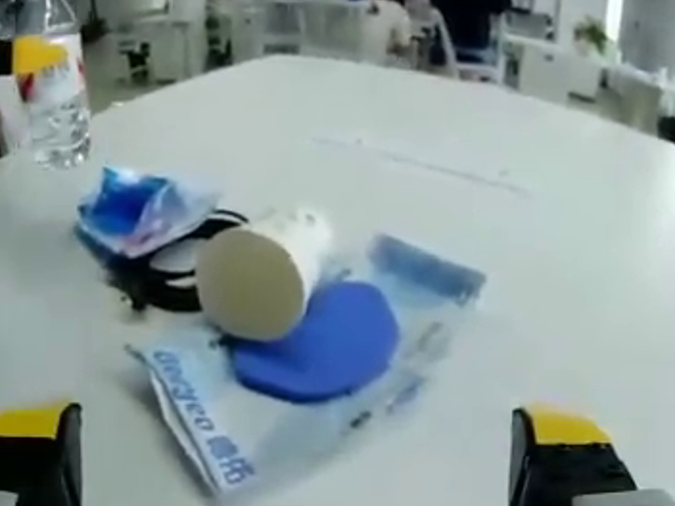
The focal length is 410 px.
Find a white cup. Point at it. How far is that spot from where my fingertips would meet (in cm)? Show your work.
Where the fingertips would meet: at (320, 398), depth ≈ 12.8 cm
White cup: at (265, 271), depth ≈ 21.3 cm
Forward = object depth - fingertip depth = 21.3 - 12.8 = 8.5 cm
Right of the fingertips ≈ -2.2 cm
Down from the fingertips ≈ -3.5 cm
Total distance = √(forward² + right² + down²) = √(8.5² + (-2.2)² + (-3.5)²) = 9.5 cm
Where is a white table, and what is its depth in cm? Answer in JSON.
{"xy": [568, 265], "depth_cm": 30.4}
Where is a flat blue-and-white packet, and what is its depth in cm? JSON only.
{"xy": [223, 428], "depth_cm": 19.1}
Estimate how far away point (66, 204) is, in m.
0.413
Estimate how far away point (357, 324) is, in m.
0.246
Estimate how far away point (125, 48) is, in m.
4.432
